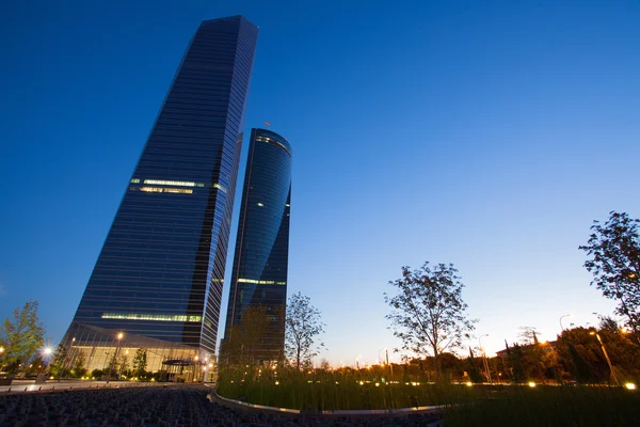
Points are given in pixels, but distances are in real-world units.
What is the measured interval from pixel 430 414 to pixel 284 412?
3549 mm

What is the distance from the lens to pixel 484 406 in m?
5.52

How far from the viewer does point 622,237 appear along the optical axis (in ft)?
47.8

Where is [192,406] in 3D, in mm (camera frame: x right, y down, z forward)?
(-4041, 6104, 9477)

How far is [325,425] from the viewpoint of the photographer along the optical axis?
224 inches

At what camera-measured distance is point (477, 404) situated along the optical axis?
19.0ft

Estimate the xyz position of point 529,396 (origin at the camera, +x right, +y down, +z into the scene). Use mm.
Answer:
(4467, 3899, 6371)

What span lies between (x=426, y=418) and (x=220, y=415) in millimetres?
4412

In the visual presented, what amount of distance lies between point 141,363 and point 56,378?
20354mm

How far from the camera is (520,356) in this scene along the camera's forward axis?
4519cm

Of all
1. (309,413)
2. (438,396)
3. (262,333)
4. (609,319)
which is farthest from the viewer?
(262,333)

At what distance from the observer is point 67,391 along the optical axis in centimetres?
1745

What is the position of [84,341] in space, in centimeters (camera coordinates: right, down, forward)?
(-6235, 3379, 7925)

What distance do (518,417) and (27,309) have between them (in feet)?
154

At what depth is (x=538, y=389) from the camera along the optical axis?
7387mm

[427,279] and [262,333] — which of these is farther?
[262,333]

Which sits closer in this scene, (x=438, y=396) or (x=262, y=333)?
(x=438, y=396)

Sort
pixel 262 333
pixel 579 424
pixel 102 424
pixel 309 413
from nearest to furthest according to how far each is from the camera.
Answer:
1. pixel 579 424
2. pixel 102 424
3. pixel 309 413
4. pixel 262 333

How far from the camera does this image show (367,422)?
574cm

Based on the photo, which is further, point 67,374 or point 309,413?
point 67,374

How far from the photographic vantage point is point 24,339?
103 ft

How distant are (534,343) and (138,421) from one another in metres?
56.1

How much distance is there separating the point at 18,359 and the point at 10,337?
10.5ft
